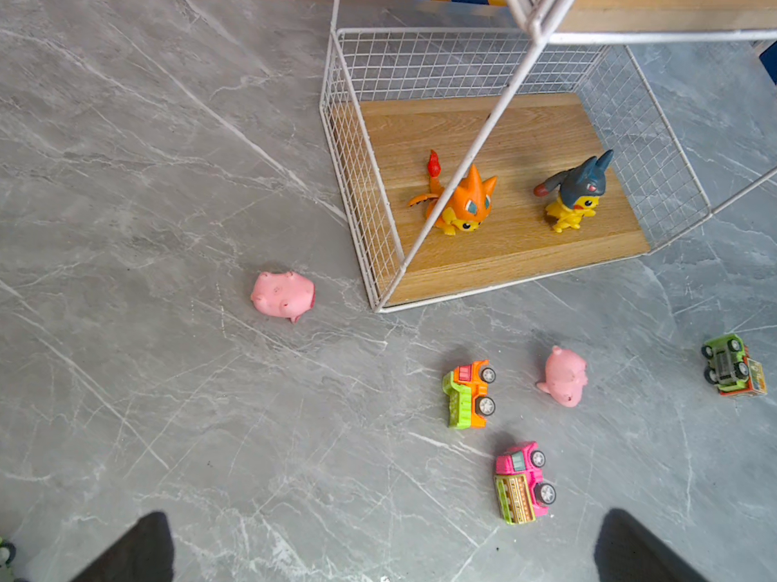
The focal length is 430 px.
the pink car seen at 526,493 width	1.3 in
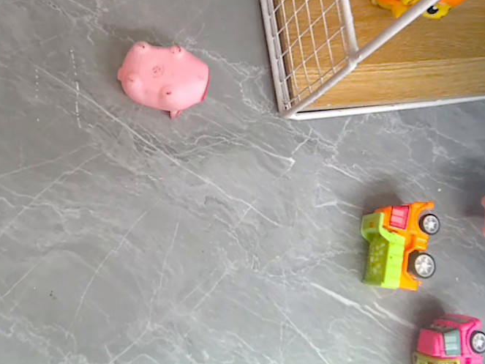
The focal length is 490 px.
the pig seen at 162,75 width	1.8 in
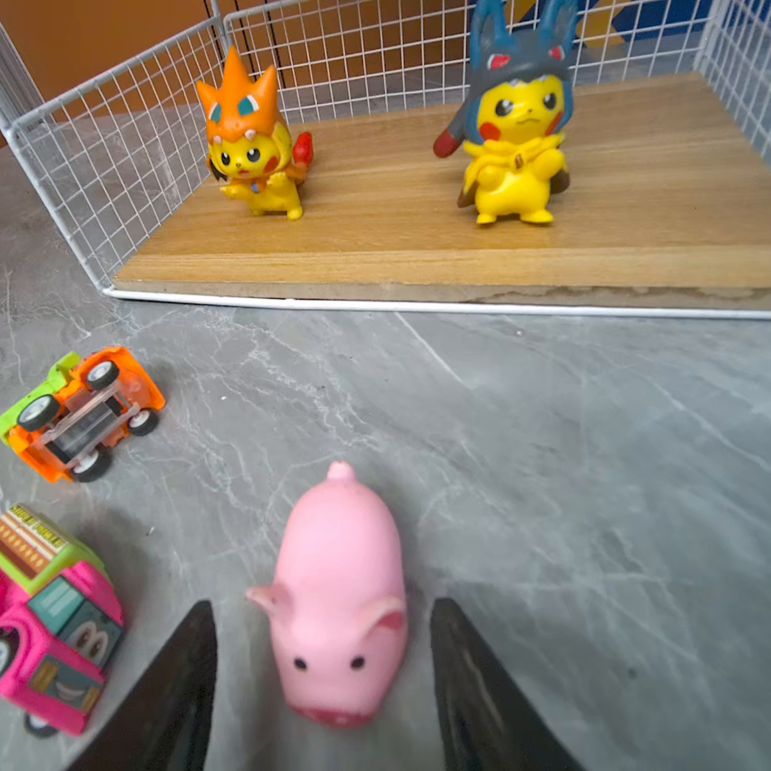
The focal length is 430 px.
the small rounded pink plastic pig width	1.2 in
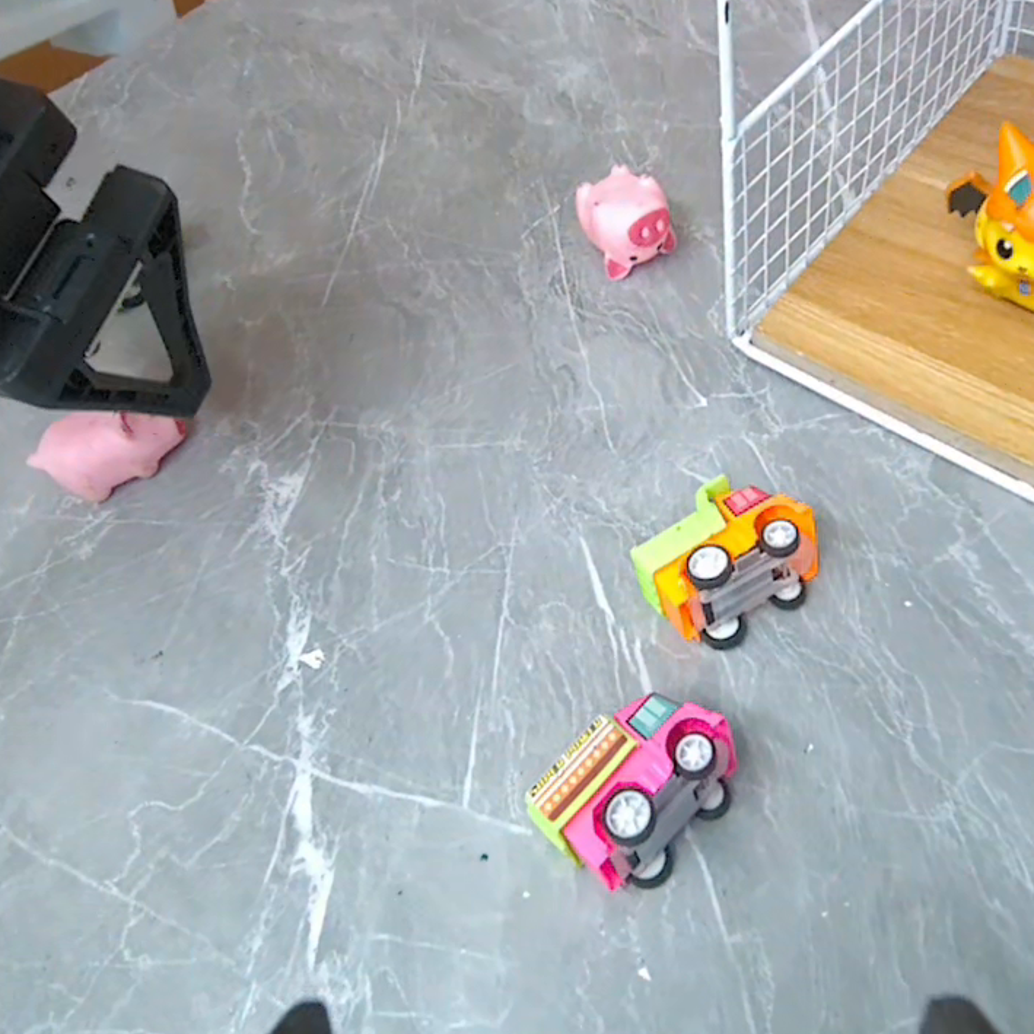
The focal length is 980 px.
the orange truck seen at 732,560 width	1.9 in
